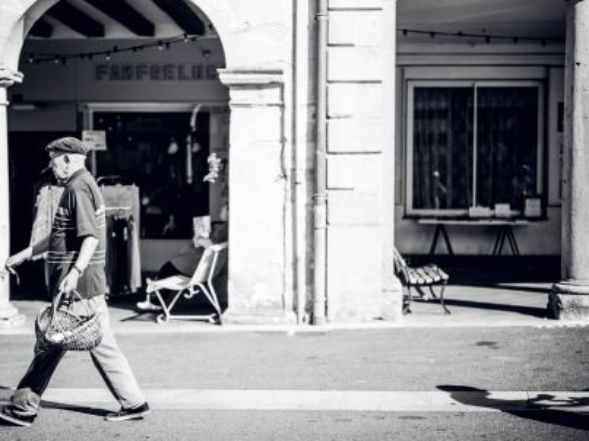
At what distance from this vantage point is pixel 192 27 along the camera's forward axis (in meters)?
15.4

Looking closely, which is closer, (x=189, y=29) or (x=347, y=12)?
(x=347, y=12)

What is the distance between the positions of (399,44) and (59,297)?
485 inches

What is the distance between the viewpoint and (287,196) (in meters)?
10.9

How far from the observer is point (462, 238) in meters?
18.1

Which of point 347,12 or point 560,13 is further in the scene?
point 560,13

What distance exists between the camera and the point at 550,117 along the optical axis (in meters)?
18.0

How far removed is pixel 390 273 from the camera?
36.5 feet

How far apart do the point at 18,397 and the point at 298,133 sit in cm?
516

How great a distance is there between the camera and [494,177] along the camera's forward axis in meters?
18.3

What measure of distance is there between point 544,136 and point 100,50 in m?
8.28

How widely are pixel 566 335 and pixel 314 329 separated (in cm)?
264

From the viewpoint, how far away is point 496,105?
1815 centimetres

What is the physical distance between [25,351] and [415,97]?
1054 centimetres

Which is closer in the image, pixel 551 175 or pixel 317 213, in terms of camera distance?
pixel 317 213

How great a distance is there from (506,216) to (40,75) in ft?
29.0

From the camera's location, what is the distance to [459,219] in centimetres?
1791

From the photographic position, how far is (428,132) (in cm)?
1821

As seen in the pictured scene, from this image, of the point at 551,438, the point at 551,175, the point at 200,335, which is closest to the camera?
the point at 551,438

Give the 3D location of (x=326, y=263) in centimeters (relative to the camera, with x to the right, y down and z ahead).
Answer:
(36, 49, 1089)

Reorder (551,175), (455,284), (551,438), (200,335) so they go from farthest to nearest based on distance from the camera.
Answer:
(551,175) → (455,284) → (200,335) → (551,438)

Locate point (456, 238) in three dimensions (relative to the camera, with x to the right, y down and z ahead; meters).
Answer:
(3.02, 0.34, 18.14)

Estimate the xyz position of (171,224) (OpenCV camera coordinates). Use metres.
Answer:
(-2.14, 0.06, 16.71)
